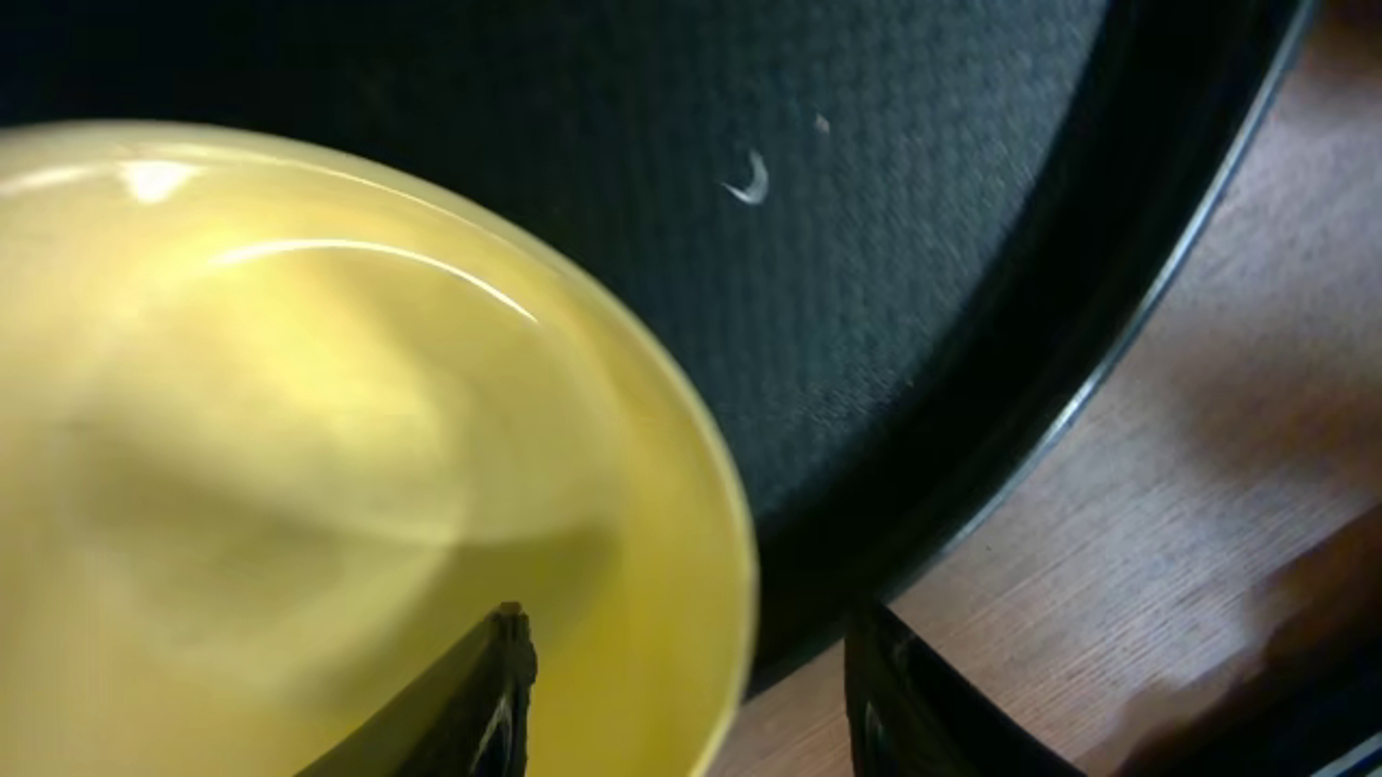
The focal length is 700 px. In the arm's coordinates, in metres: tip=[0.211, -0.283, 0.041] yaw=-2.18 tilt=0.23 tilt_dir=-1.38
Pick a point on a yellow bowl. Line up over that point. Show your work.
Yellow bowl: at (303, 452)
Where the gripper would land: (657, 520)
Gap right in the picture ≈ -0.062 m
Gap up in the picture ≈ 0.013 m
Picture right, in the arm's axes = (cos(yaw), sin(yaw)) = (cos(-2.18), sin(-2.18)) = (-0.572, -0.820)
Picture up, in the arm's axes = (-sin(yaw), cos(yaw)) = (0.820, -0.572)
Move = gap right * picture right + gap up * picture up = -0.062 * (-0.572, -0.820) + 0.013 * (0.820, -0.572) = (0.046, 0.043) m
New position = tip + move = (0.211, -0.283) + (0.046, 0.043) = (0.257, -0.240) m
Distance to move = sqrt(0.046^2 + 0.043^2) = 0.063 m
Lined up to begin with (within 0.02 m)? 0.063 >= 0.02, so no
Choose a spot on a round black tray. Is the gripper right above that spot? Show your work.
Round black tray: at (974, 238)
Where the gripper would land: (657, 520)
Gap right in the picture ≈ 0.064 m
Gap up in the picture ≈ 0.050 m
Picture right, in the arm's axes = (cos(yaw), sin(yaw)) = (cos(-2.18), sin(-2.18)) = (-0.572, -0.820)
Picture up, in the arm's axes = (-sin(yaw), cos(yaw)) = (0.820, -0.572)
Move = gap right * picture right + gap up * picture up = 0.064 * (-0.572, -0.820) + 0.050 * (0.820, -0.572) = (0.004, -0.081) m
New position = tip + move = (0.211, -0.283) + (0.004, -0.081) = (0.215, -0.364) m
Distance to move = sqrt(0.004^2 + (-0.081)^2) = 0.081 m
Lined up (within 0.02 m)? 0.081 >= 0.02, so no
